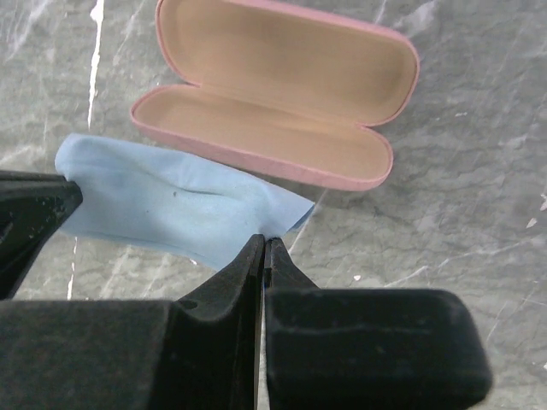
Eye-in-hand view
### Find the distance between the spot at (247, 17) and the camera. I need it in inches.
I'd estimate 7.6 inches.

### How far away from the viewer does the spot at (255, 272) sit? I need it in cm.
Approximately 10.0 centimeters.

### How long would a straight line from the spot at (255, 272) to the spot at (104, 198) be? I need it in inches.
About 4.0 inches, straight-line.

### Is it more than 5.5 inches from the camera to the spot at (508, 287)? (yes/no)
yes

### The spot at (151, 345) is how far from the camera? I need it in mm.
Looks like 30 millimeters.

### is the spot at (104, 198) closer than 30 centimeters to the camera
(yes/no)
yes

